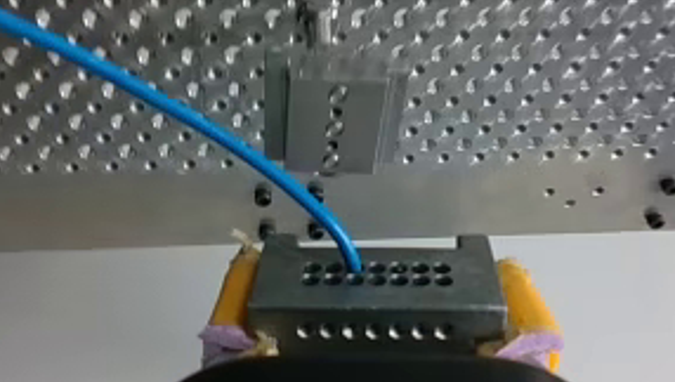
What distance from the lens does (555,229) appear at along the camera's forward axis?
1.449 ft

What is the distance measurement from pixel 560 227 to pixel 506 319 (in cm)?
34.9

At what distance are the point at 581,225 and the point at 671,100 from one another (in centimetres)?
9.9

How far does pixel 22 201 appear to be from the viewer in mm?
401

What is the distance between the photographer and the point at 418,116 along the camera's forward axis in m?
0.37

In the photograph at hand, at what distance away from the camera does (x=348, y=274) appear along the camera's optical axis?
0.393ft

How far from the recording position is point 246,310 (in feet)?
0.39

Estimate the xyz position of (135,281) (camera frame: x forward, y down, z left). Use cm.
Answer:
(63.9, 8.0, 17.8)

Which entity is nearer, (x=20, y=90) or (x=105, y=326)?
(x=20, y=90)

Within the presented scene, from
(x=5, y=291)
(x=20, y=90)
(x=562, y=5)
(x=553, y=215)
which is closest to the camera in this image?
(x=562, y=5)

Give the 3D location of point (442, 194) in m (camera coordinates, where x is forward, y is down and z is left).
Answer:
(0.414, 0.002, -0.062)

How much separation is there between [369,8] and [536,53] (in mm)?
88

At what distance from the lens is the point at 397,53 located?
1.127 ft

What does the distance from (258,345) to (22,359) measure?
61.9cm

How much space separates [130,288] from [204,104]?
32.8 centimetres

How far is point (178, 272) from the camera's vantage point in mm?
641

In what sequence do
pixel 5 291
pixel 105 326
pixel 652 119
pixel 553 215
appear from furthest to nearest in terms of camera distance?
pixel 5 291 → pixel 105 326 → pixel 553 215 → pixel 652 119

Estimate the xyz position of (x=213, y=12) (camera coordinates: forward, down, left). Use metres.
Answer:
(0.325, -0.081, 0.056)

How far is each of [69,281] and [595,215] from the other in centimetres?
46.3

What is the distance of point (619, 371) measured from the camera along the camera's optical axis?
74.4 cm

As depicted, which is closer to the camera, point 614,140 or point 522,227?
point 614,140

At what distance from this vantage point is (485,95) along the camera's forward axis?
365 millimetres

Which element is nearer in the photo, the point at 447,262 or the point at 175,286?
the point at 447,262
